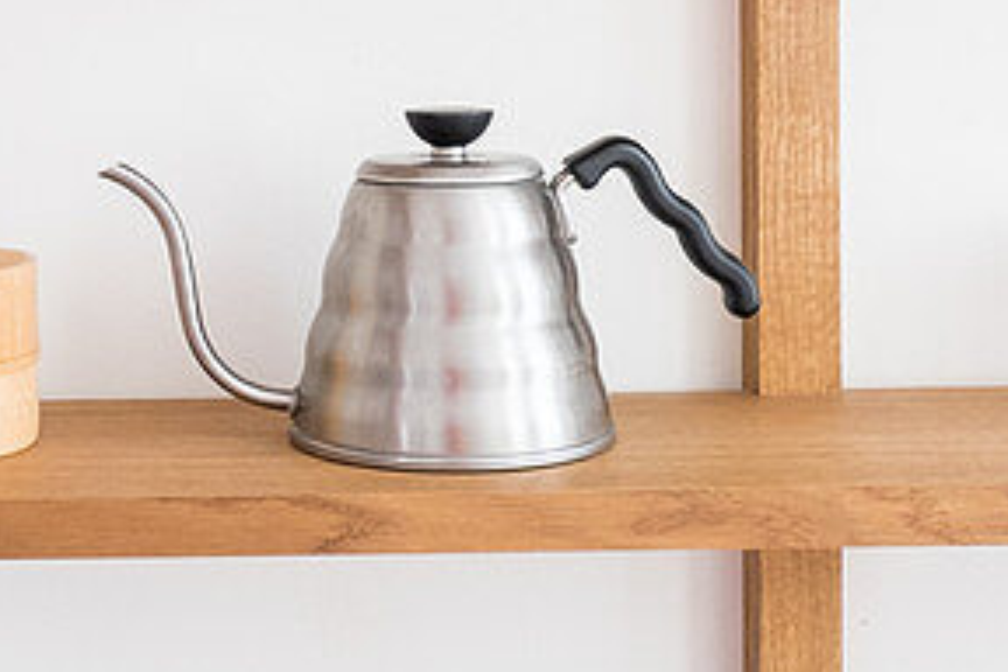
[request] i need the depth for the stainless steel gooseneck kettle
[reply] 1.28 m
